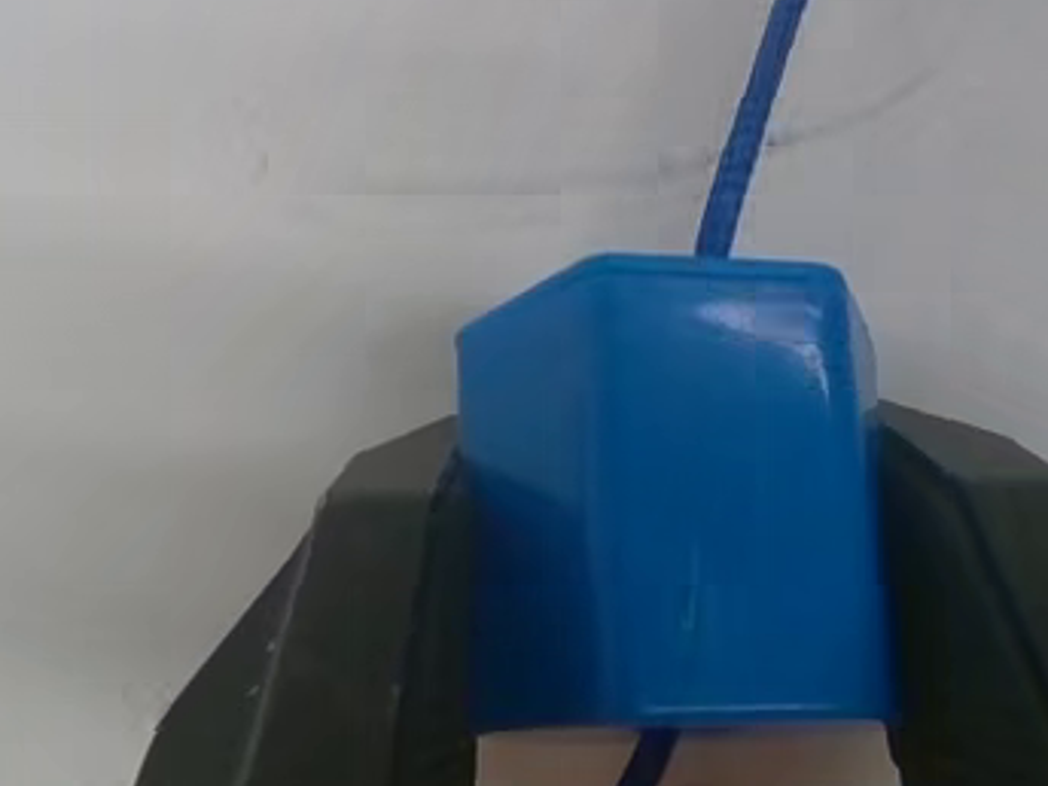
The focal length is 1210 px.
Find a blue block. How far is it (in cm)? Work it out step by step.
Location: (665, 434)
Edge pixels: (661, 257), (684, 723)
Apparent size = √((684 − 661)² + (723 − 257)²) = 467 px
Actual size ≈ 3.1 cm
Distance = focal length × actual size / apparent size = 1210 × 3.1 / 467 = 8.0 cm
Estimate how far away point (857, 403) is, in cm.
8.2
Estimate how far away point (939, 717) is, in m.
0.074
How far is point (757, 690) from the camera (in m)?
0.077
